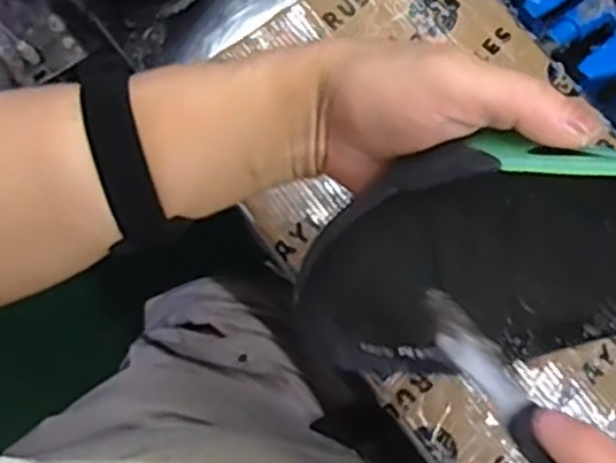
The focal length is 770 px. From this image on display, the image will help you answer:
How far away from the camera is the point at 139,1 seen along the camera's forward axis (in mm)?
530

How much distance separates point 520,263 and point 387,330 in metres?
0.068

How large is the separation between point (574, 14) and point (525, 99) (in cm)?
32.9

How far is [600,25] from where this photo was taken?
565 millimetres

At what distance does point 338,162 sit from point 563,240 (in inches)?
3.96

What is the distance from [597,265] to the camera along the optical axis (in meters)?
0.304

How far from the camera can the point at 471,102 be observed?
0.896ft

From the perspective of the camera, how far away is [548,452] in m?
0.236

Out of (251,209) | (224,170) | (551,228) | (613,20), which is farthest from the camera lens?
(613,20)

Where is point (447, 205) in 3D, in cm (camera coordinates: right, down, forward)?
(5.9, -1.1, 31.3)

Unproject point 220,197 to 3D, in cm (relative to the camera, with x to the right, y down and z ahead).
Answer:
(-3.7, -1.6, 34.4)

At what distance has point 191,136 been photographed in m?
0.327

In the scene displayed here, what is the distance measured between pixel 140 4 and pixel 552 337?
14.28 inches

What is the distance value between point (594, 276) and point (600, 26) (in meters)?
0.335

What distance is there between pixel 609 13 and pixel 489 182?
33.0cm

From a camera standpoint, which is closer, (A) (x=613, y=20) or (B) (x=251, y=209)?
(B) (x=251, y=209)

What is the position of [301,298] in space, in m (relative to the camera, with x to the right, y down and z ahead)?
(-0.001, 0.026, 0.319)

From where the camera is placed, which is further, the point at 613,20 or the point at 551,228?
the point at 613,20

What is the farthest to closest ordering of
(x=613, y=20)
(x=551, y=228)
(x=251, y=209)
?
1. (x=613, y=20)
2. (x=251, y=209)
3. (x=551, y=228)

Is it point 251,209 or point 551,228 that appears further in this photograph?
point 251,209

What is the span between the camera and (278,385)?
1.922ft

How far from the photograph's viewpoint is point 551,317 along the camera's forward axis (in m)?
0.319

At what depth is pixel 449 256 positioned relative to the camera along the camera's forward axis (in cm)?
32.5
